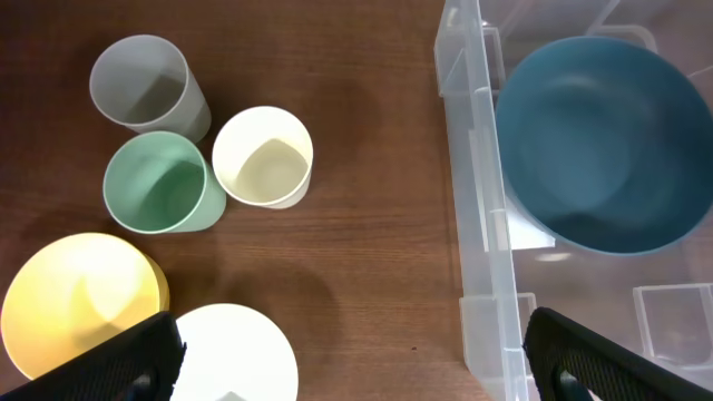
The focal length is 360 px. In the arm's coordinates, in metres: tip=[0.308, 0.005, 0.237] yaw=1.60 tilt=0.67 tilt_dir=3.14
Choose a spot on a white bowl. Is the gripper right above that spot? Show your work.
White bowl: at (241, 357)
Where the gripper would land: (348, 294)
Error right in the picture: about -0.096 m
Error up in the picture: about -0.055 m
Picture right, in the arm's axes = (cos(yaw), sin(yaw)) = (cos(1.60), sin(1.60)) = (-0.029, 1.000)
Picture up, in the arm's axes = (-sin(yaw), cos(yaw)) = (-1.000, -0.029)
Move = error right * picture right + error up * picture up = -0.096 * (-0.029, 1.000) + (-0.055) * (-1.000, -0.029) = (0.058, -0.094) m
Target = tip + move = (0.308, 0.005) + (0.058, -0.094) = (0.366, -0.089) m
Length of the move = sqrt(0.058^2 + (-0.094)^2) = 0.110 m
Lined up (within 0.02 m)? 0.110 >= 0.02, so no
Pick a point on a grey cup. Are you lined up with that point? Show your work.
Grey cup: at (146, 86)
Where the gripper would land: (348, 294)
Error right in the picture: about -0.190 m
Error up in the picture: about 0.186 m
Picture right, in the arm's axes = (cos(yaw), sin(yaw)) = (cos(1.60), sin(1.60)) = (-0.029, 1.000)
Picture up, in the arm's axes = (-sin(yaw), cos(yaw)) = (-1.000, -0.029)
Move = error right * picture right + error up * picture up = -0.190 * (-0.029, 1.000) + 0.186 * (-1.000, -0.029) = (-0.180, -0.195) m
Target = tip + move = (0.308, 0.005) + (-0.180, -0.195) = (0.128, -0.190) m
Length of the move = sqrt((-0.180)^2 + (-0.195)^2) = 0.265 m
Lined up (within 0.02 m)? 0.265 >= 0.02, so no
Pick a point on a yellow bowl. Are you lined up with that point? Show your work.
Yellow bowl: at (77, 301)
Where the gripper would land: (348, 294)
Error right in the picture: about -0.244 m
Error up in the picture: about -0.009 m
Picture right, in the arm's axes = (cos(yaw), sin(yaw)) = (cos(1.60), sin(1.60)) = (-0.029, 1.000)
Picture up, in the arm's axes = (-sin(yaw), cos(yaw)) = (-1.000, -0.029)
Move = error right * picture right + error up * picture up = -0.244 * (-0.029, 1.000) + (-0.009) * (-1.000, -0.029) = (0.016, -0.244) m
Target = tip + move = (0.308, 0.005) + (0.016, -0.244) = (0.324, -0.239) m
Length of the move = sqrt(0.016^2 + (-0.244)^2) = 0.245 m
Lined up (within 0.02 m)? 0.245 >= 0.02, so no
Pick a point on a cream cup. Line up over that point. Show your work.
Cream cup: at (264, 156)
Where the gripper would land: (348, 294)
Error right in the picture: about -0.083 m
Error up in the picture: about 0.129 m
Picture right, in the arm's axes = (cos(yaw), sin(yaw)) = (cos(1.60), sin(1.60)) = (-0.029, 1.000)
Picture up, in the arm's axes = (-sin(yaw), cos(yaw)) = (-1.000, -0.029)
Move = error right * picture right + error up * picture up = -0.083 * (-0.029, 1.000) + 0.129 * (-1.000, -0.029) = (-0.127, -0.087) m
Target = tip + move = (0.308, 0.005) + (-0.127, -0.087) = (0.181, -0.082) m
Length of the move = sqrt((-0.127)^2 + (-0.087)^2) = 0.154 m
Already lined up (within 0.02 m)? 0.154 >= 0.02, so no
